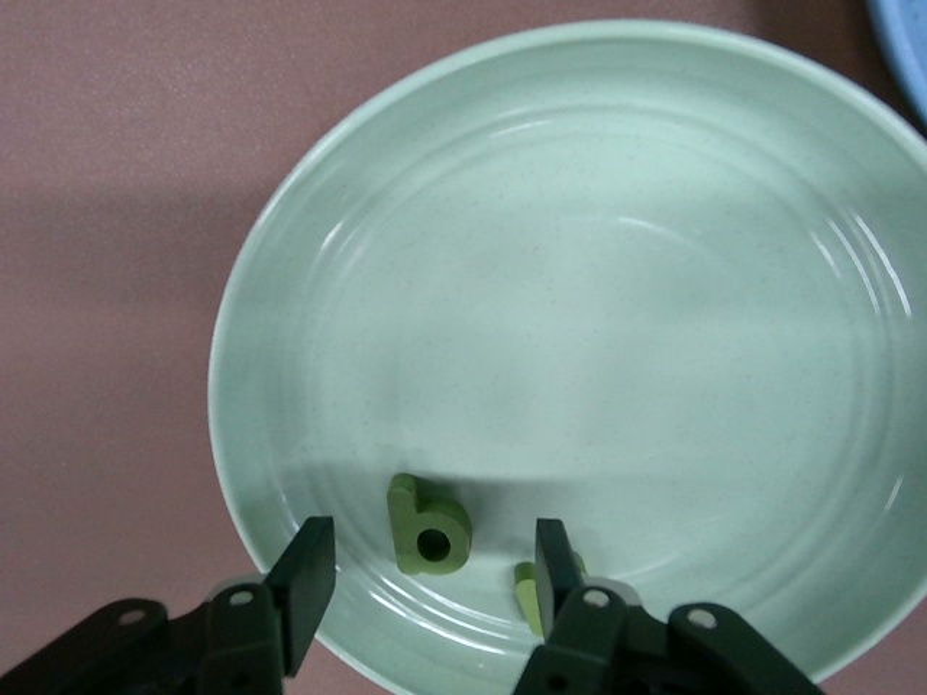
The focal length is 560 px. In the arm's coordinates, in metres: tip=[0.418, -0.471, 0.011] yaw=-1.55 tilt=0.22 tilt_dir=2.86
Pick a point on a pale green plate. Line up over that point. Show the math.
Pale green plate: pixel (580, 261)
Spot straight below the gripper: (436, 544)
Error right in the image ≈ 0.041 m
Error up in the image ≈ 0.086 m
Image right, in the arm's axes = (cos(yaw), sin(yaw)) = (cos(-1.55), sin(-1.55)) = (0.021, -1.000)
Image up, in the arm's axes = (-sin(yaw), cos(yaw)) = (1.000, 0.021)
Move = error right · image right + error up · image up = 0.041 · (0.021, -1.000) + 0.086 · (1.000, 0.021) = (0.087, -0.039) m
Goal = tip + move = (0.418, -0.471) + (0.087, -0.039) = (0.505, -0.510) m
Distance to move = √(0.087² + (-0.039)²) = 0.095 m
Lined up before the move (within 0.02 m)? 0.095 ≥ 0.02, so no
